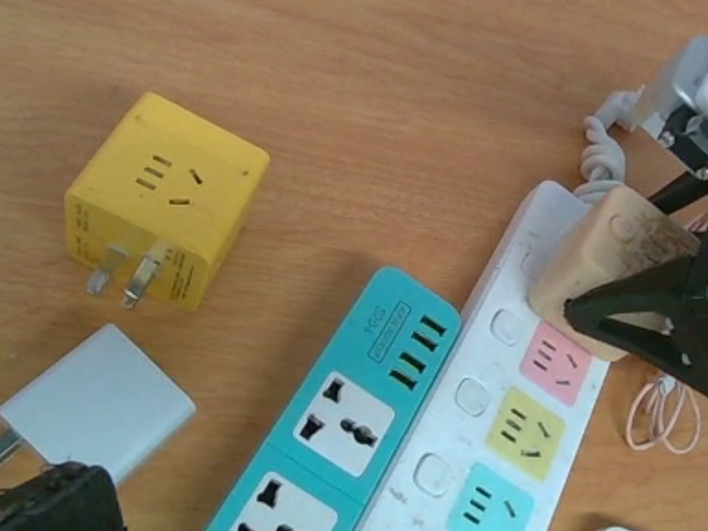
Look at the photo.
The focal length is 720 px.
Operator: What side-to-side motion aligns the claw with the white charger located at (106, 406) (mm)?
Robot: Left: 132 millimeters
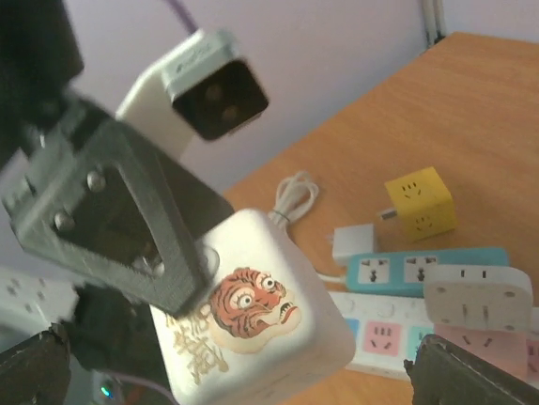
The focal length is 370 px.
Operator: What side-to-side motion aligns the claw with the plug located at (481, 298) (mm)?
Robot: Right: 166 millimeters
